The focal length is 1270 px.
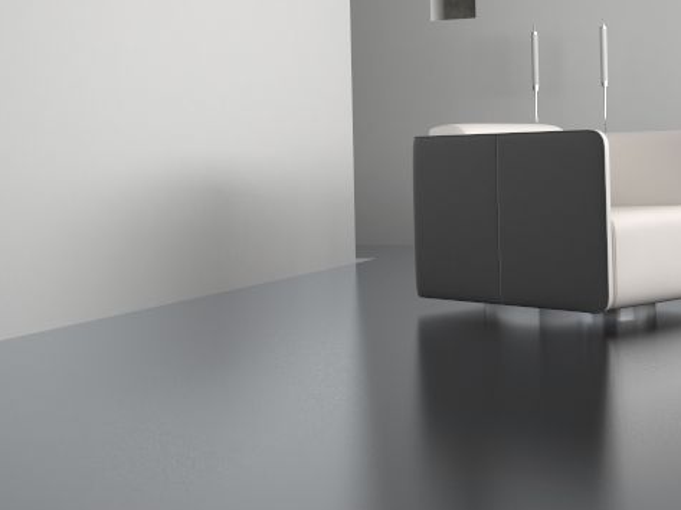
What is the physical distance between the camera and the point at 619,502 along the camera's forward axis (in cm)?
216

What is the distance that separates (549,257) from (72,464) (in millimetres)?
2289

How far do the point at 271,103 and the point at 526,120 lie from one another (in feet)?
8.23

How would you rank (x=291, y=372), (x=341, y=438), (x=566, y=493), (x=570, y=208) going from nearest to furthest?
1. (x=566, y=493)
2. (x=341, y=438)
3. (x=291, y=372)
4. (x=570, y=208)

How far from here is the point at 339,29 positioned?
687 centimetres

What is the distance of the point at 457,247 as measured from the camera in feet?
15.4

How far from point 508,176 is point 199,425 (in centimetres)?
199

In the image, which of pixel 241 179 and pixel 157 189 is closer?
pixel 157 189

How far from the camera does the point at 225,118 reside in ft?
18.6

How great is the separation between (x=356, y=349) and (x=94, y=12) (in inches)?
68.6

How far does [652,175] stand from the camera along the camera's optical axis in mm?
4873

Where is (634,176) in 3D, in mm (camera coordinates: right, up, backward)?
(1140, 307, -4935)

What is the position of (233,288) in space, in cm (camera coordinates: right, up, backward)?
(-48, -15, -579)

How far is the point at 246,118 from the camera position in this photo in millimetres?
5880

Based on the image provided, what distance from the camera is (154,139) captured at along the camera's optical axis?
16.8ft

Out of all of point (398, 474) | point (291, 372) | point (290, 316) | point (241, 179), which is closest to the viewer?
point (398, 474)

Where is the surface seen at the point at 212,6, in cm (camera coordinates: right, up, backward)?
(-57, 110, -555)

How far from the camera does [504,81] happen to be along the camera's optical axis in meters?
8.14

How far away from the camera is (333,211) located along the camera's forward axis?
6.82m

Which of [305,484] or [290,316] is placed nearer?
[305,484]

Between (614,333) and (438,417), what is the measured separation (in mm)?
1426

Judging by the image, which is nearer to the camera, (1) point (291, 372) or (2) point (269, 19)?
(1) point (291, 372)

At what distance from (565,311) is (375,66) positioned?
4.27 metres
